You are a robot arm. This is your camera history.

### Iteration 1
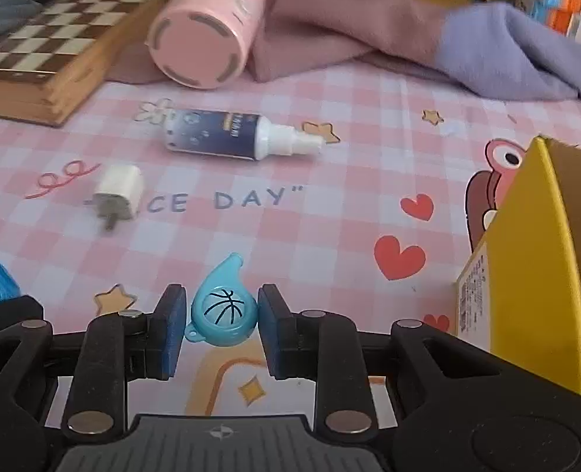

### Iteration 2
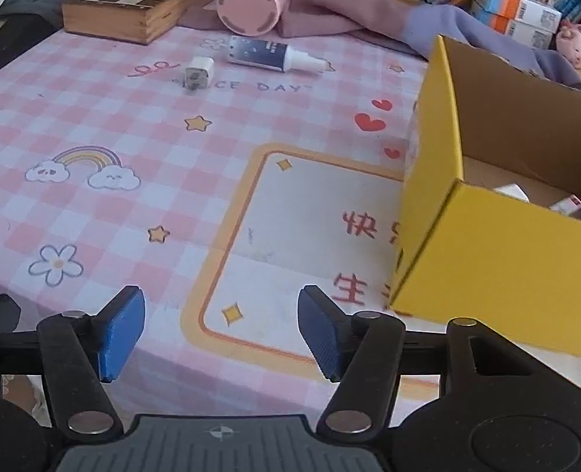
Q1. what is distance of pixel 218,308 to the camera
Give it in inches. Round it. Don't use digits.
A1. Eleven inches

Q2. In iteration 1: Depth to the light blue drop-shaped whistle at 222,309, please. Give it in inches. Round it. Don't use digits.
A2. Five inches

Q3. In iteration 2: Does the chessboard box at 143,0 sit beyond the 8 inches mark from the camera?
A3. Yep

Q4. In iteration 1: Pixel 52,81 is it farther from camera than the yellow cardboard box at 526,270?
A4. Yep

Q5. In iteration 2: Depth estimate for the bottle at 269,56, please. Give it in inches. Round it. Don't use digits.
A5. Eighteen inches

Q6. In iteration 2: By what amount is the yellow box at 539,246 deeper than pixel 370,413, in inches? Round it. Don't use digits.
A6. Six inches

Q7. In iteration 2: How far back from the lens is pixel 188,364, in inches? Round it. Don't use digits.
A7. Ten inches

